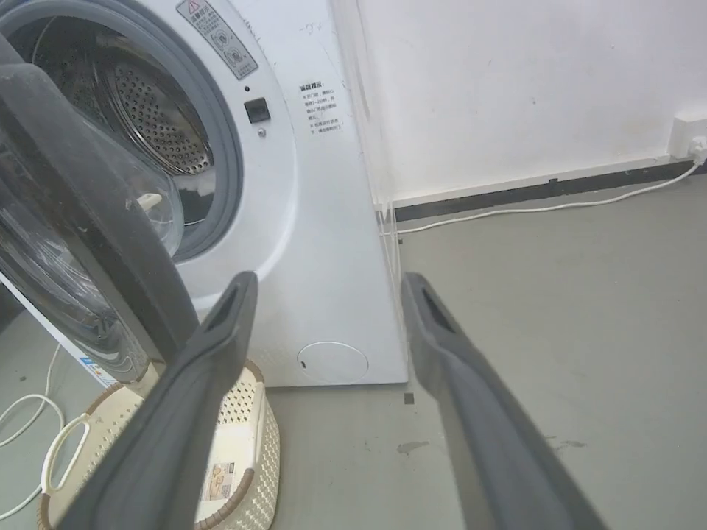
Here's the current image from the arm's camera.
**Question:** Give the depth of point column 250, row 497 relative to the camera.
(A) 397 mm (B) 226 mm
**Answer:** (A)

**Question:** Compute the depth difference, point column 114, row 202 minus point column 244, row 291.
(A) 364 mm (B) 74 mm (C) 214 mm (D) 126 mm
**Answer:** (B)

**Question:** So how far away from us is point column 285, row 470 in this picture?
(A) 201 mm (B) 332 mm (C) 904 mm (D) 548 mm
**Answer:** (D)

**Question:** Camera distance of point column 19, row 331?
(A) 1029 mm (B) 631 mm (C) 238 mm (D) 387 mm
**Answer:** (A)

